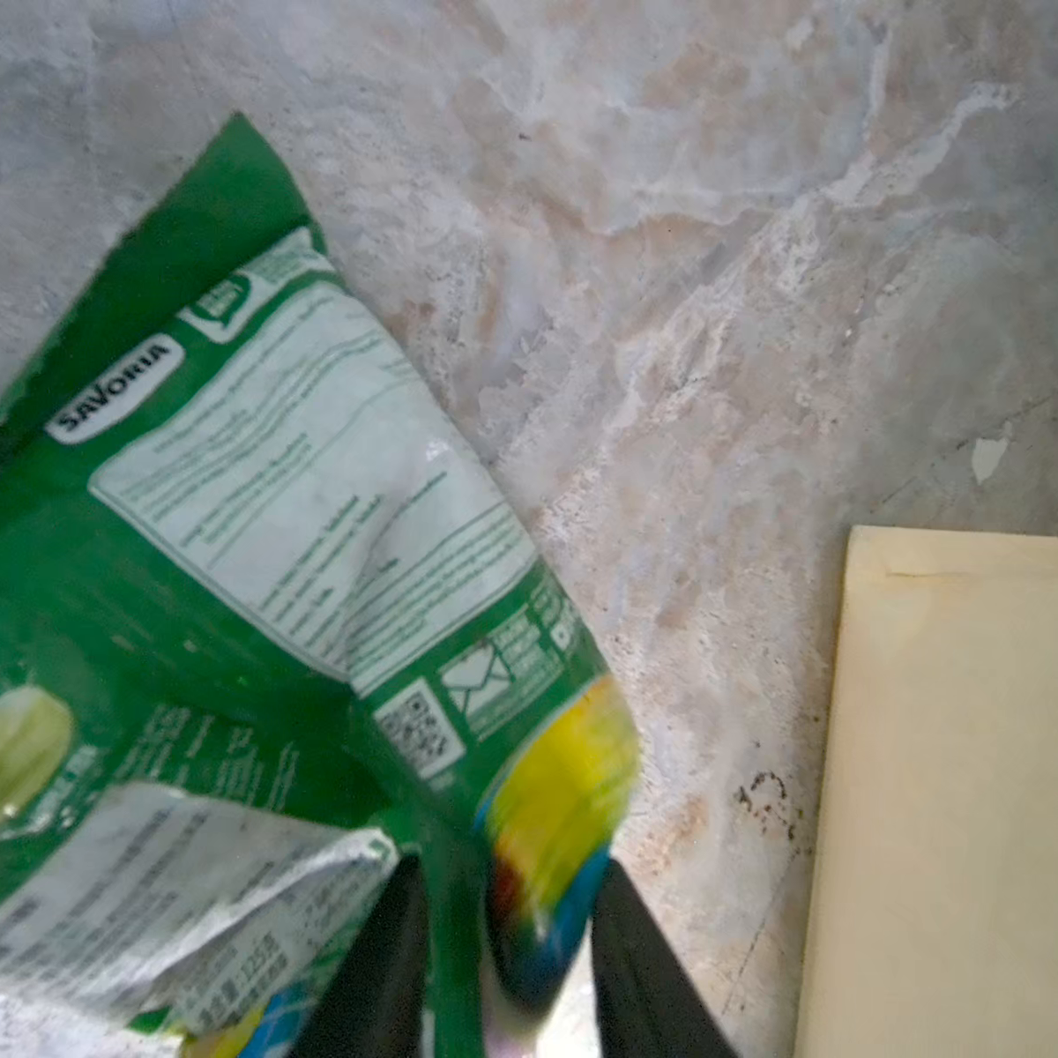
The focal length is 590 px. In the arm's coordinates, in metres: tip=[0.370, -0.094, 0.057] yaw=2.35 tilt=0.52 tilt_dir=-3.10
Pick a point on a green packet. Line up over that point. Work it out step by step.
Green packet: pixel (185, 655)
Where the gripper would land: (499, 888)
Offset right in the picture ≈ -0.043 m
Offset up in the picture ≈ 0.037 m
Picture right, in the arm's axes = (cos(yaw), sin(yaw)) = (cos(2.35), sin(2.35)) = (-0.703, 0.711)
Picture up, in the arm's axes = (-sin(yaw), cos(yaw)) = (-0.711, -0.703)
Move = offset right · picture right + offset up · picture up = -0.043 · (-0.703, 0.711) + 0.037 · (-0.711, -0.703) = (0.004, -0.057) m
New position = tip + move = (0.370, -0.094) + (0.004, -0.057) = (0.374, -0.151) m
Distance to move = √(0.004² + (-0.057)²) = 0.057 m
Lined up before moving (within 0.02 m)? 0.057 ≥ 0.02, so no
